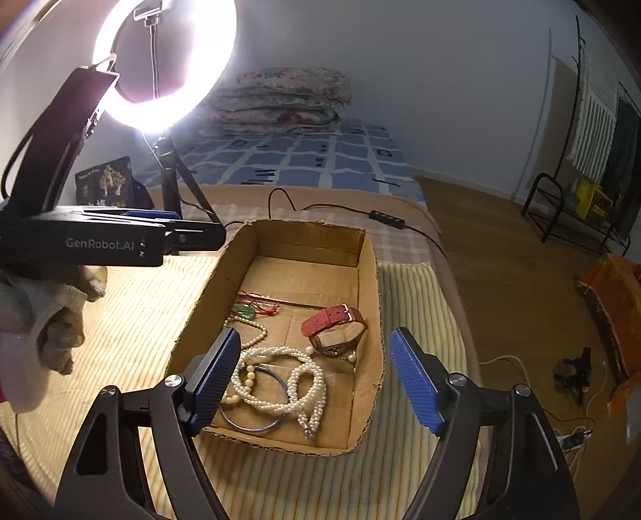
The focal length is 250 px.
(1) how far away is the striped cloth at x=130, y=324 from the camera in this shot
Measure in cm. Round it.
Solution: 26cm
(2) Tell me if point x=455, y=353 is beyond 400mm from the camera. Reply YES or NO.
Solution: NO
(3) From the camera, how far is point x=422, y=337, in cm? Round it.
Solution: 27cm
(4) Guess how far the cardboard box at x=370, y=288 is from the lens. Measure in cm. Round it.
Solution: 27cm
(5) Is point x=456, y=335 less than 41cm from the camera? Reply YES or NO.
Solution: YES
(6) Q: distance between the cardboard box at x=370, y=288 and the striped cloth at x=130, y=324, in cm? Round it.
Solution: 32cm
